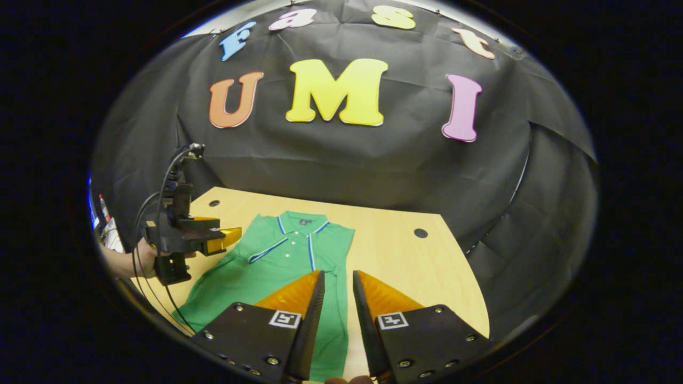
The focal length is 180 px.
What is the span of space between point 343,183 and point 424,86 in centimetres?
53.3

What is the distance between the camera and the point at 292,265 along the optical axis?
39.3 cm

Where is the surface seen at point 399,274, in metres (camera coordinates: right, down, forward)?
(0.150, 0.231, 0.388)

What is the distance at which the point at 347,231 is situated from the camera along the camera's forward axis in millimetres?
552

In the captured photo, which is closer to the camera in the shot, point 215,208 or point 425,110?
point 425,110

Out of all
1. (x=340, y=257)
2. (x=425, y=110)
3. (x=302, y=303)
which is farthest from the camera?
(x=425, y=110)

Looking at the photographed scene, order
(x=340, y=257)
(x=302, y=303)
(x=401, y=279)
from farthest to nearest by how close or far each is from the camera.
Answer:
(x=340, y=257) → (x=401, y=279) → (x=302, y=303)

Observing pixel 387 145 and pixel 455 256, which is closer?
pixel 455 256

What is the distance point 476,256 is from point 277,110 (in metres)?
1.251

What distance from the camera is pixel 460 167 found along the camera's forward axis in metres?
0.558

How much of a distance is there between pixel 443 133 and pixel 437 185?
241 millimetres

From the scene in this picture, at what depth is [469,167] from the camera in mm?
549

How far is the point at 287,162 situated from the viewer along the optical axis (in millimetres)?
658

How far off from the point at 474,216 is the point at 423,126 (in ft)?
1.810

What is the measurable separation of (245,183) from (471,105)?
105.1 cm

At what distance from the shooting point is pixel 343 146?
0.599 m

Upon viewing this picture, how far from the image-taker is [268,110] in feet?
1.827

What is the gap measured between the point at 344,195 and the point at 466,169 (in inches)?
20.75

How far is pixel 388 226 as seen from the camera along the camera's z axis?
591 mm

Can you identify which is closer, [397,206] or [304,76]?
[304,76]

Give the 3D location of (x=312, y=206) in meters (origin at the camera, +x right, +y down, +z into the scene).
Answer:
(-0.119, 0.047, 0.682)

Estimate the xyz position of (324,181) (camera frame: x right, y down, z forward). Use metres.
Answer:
(-0.069, -0.067, 0.681)

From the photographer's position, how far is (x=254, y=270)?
0.357 metres
